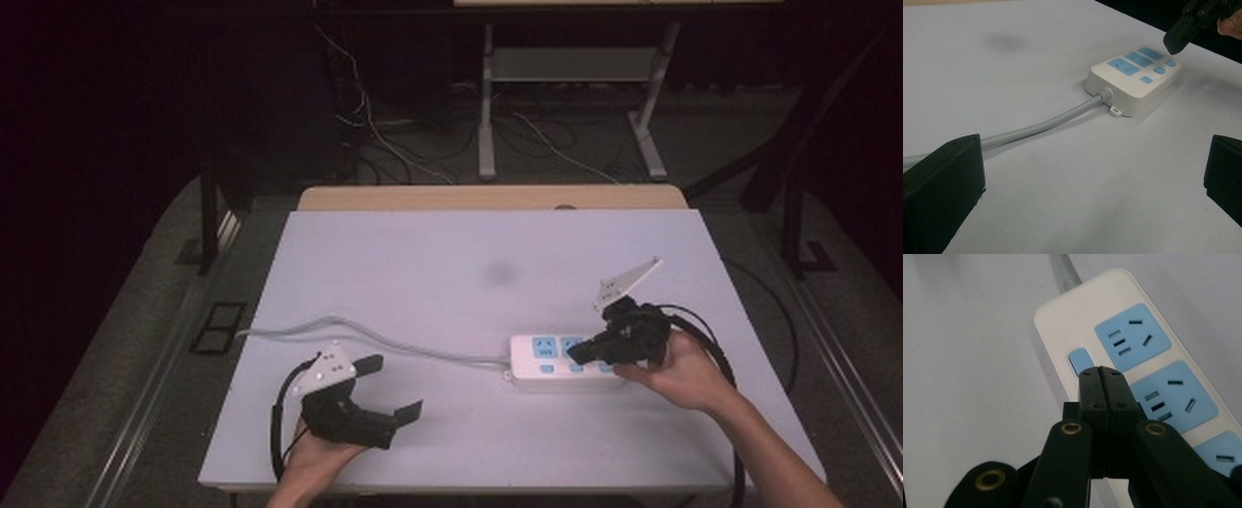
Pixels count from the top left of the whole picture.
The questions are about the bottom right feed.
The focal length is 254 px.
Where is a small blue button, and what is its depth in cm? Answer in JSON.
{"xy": [1079, 360], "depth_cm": 15.0}
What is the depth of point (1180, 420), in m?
0.127
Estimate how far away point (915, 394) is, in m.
0.201
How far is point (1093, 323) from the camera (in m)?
0.156
